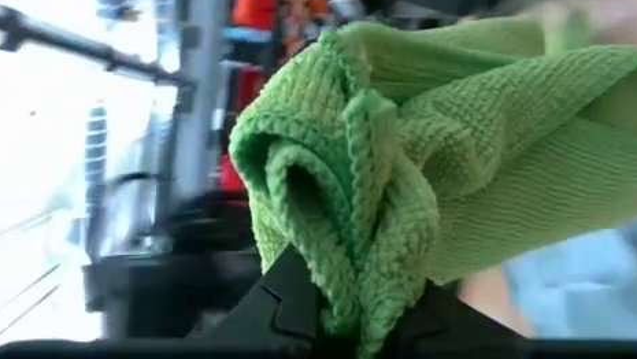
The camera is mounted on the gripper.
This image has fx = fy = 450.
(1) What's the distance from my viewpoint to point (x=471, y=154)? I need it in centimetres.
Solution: 10.9 cm.
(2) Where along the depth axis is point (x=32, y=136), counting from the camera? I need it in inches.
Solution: Looks like 134.1 in.
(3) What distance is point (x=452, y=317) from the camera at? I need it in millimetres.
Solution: About 65 mm from the camera.
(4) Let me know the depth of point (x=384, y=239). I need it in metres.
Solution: Around 0.080 m.
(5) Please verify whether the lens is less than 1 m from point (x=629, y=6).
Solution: Yes
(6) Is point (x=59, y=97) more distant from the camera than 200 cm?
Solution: Yes
